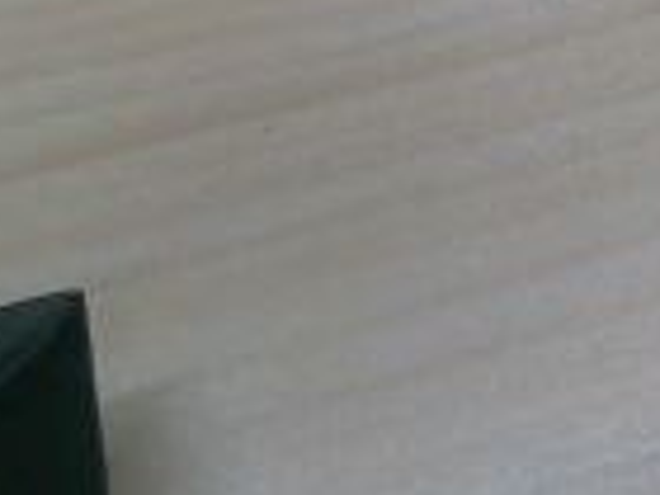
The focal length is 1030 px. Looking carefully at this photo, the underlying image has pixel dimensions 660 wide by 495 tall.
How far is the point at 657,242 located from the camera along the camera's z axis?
11.0 cm

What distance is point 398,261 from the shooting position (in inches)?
4.41

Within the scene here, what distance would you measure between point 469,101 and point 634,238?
0.086 feet

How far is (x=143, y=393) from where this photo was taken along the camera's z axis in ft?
0.351

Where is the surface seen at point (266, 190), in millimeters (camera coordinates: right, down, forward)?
(-7, -6, 118)

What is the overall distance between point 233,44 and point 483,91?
3.2 centimetres

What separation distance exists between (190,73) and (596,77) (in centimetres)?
4.9

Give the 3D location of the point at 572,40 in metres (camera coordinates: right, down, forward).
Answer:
(0.030, -0.026, 0.126)

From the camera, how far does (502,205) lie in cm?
11.4

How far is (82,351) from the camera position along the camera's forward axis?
0.087 m

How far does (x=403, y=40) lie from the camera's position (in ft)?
0.419

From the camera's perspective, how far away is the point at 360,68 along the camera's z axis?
0.414 ft

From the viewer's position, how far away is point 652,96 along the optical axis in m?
0.120

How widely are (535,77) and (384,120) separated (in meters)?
0.019

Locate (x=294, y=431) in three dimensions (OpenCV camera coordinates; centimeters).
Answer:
(-0.3, 1.9, 10.3)

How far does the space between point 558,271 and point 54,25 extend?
7.1 cm

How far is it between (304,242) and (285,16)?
0.109ft

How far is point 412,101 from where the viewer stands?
0.123 m
